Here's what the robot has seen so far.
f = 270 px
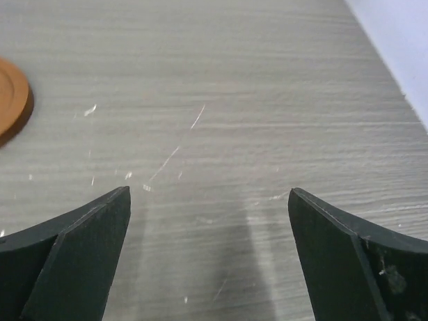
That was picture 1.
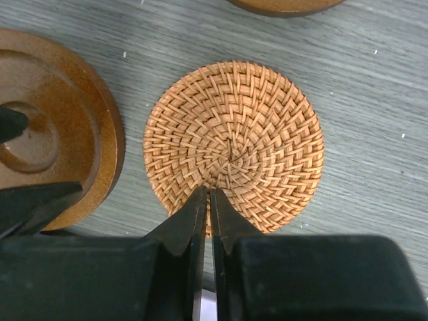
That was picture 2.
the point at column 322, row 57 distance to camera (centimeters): 14
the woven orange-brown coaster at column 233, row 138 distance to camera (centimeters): 14
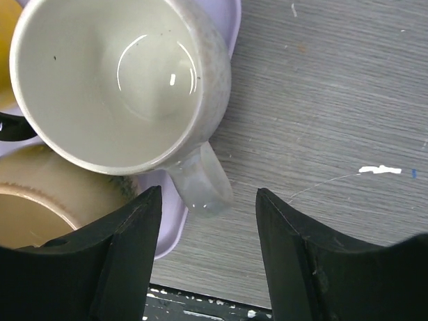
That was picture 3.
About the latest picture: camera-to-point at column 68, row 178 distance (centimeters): 14
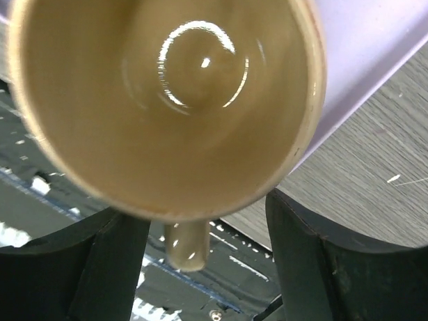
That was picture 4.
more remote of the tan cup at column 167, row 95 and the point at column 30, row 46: tan cup at column 167, row 95
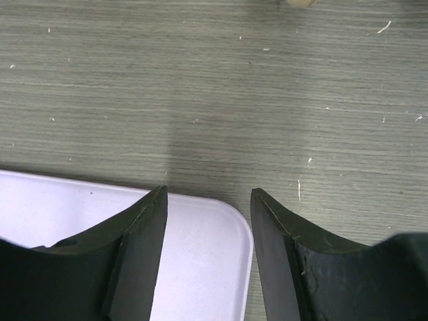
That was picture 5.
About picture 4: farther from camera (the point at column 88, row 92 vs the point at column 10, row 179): point at column 10, row 179
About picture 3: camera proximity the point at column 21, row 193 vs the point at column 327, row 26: point at column 21, row 193
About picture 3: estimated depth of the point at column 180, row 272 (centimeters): 24
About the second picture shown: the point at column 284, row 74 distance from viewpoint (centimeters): 14
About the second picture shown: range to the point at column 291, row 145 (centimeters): 14
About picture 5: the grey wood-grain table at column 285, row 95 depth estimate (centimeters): 21
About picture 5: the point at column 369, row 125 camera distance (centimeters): 21
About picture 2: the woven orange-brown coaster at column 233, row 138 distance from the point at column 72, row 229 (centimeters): 12
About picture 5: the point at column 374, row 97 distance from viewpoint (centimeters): 21
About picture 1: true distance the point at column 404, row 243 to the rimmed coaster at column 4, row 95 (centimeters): 27
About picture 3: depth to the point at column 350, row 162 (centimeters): 20
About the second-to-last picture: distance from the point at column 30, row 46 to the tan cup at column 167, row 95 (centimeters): 7
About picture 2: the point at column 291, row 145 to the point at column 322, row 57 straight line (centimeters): 5
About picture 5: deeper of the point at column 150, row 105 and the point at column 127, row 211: point at column 150, row 105
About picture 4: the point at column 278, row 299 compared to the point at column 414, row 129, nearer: point at column 414, row 129
